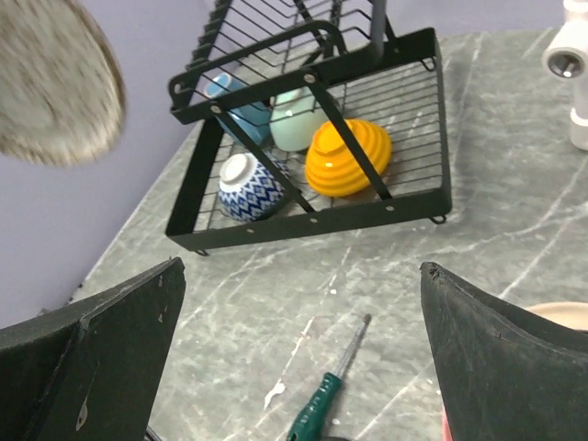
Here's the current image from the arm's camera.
pixel 73,196 vs pixel 308,172 nearer - Pixel 308,172.
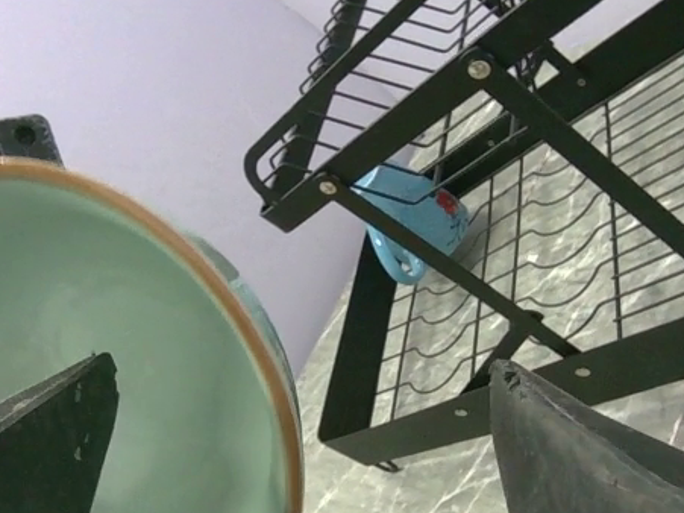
pixel 536,97 vs pixel 219,474 nearer - Pixel 219,474.
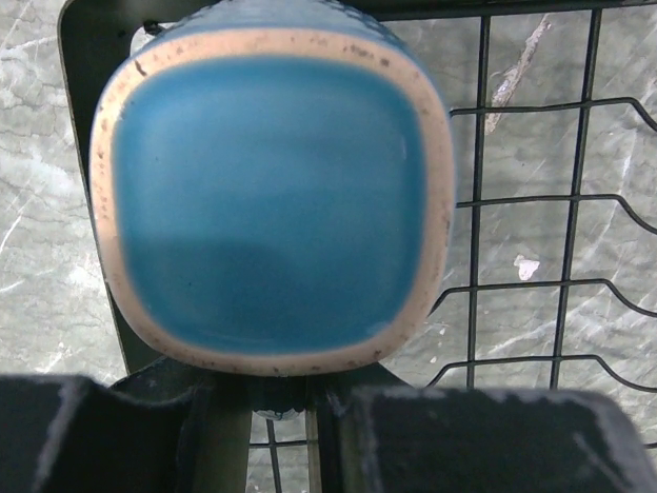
pixel 82,281 vs pixel 397,446 nearer - Pixel 397,446.
